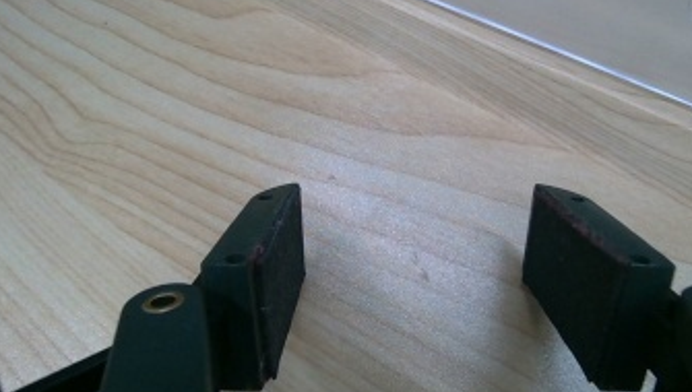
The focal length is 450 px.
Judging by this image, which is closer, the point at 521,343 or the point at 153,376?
the point at 153,376

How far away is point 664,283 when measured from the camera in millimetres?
63

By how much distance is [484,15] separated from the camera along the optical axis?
5.90 inches

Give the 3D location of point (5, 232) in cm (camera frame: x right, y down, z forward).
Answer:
(-9.2, 1.0, 12.7)

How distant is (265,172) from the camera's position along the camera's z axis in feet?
0.430

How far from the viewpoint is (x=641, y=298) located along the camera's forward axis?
0.210 feet

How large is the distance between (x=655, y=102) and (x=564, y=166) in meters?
0.040

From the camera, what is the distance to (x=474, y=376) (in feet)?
0.326

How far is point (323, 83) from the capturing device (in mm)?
146

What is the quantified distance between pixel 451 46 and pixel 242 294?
0.382 ft

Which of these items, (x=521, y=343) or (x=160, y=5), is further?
(x=160, y=5)

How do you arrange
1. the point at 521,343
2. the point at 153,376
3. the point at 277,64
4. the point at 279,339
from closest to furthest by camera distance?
the point at 153,376 < the point at 279,339 < the point at 521,343 < the point at 277,64

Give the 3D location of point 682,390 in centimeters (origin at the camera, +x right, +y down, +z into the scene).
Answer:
(4.7, 2.8, 5.9)

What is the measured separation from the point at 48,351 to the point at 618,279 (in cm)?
12.3

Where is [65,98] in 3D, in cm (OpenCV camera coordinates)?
(-9.0, -3.1, 15.0)

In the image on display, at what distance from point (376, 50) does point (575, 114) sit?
67 millimetres

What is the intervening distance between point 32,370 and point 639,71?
0.182 m

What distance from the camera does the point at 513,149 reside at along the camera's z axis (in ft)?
0.422

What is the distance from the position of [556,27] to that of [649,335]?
0.106 meters

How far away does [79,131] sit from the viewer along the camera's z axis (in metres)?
0.143

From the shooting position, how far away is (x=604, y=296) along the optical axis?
0.223 feet

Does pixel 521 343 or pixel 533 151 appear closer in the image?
pixel 521 343

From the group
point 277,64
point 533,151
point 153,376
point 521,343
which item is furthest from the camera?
point 277,64
